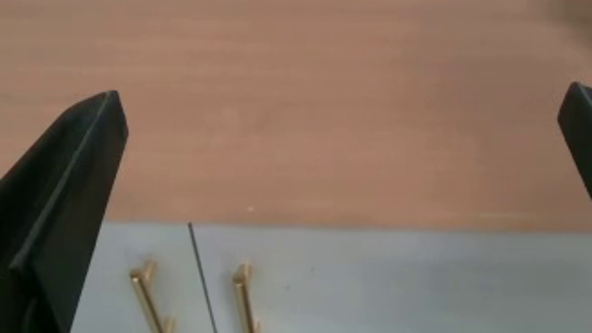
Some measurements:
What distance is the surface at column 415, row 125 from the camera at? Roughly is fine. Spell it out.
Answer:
forty-five centimetres
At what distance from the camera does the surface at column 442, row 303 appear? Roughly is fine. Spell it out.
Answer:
forty-nine centimetres
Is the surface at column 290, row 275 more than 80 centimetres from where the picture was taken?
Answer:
no
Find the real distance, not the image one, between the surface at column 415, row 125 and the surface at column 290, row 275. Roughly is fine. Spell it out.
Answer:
fifteen centimetres
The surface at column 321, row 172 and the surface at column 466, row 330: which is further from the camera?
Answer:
the surface at column 466, row 330
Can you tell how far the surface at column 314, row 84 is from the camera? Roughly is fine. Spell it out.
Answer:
forty-nine centimetres
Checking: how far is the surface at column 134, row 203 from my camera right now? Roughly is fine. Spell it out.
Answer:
forty centimetres
